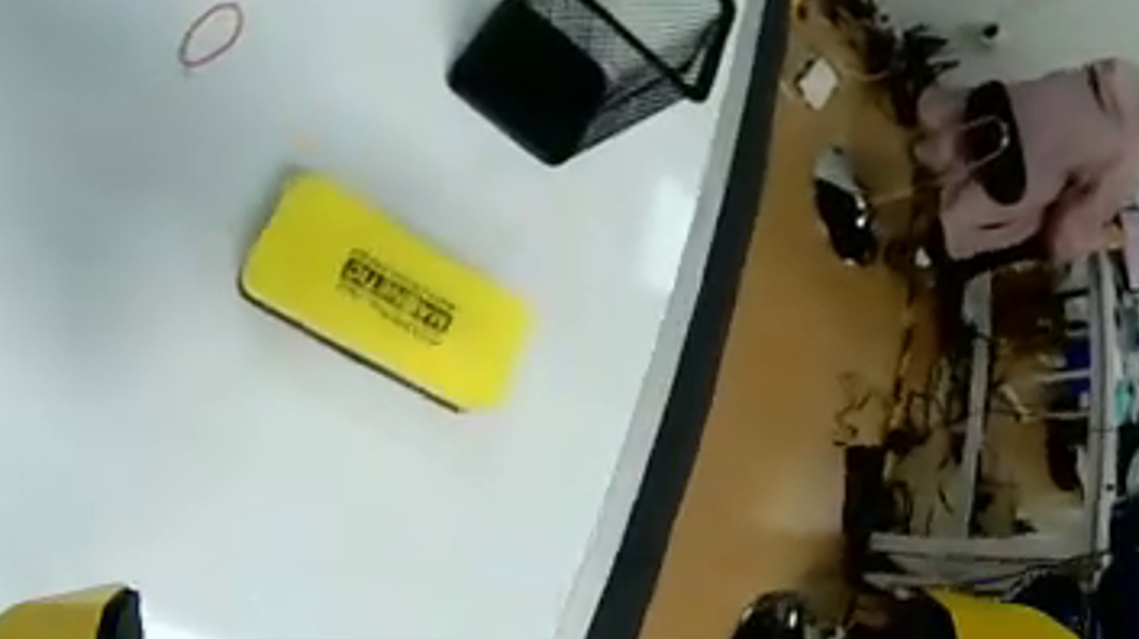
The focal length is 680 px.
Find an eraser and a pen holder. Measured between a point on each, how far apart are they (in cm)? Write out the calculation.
Eraser: pixel (388, 288), depth ≈ 24.5 cm
Pen holder: pixel (598, 24), depth ≈ 23.1 cm
Offset in the image plane ≈ 12.3 cm
Depth offset = 24.5 - 23.1 = 1.4 cm
Straight-line distance = √(offset in the image plane² + depth offset²) = √(12.3² + 1.4²) = 12.4 cm
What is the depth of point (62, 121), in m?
0.209
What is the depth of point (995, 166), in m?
1.289
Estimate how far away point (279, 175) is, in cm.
25.5
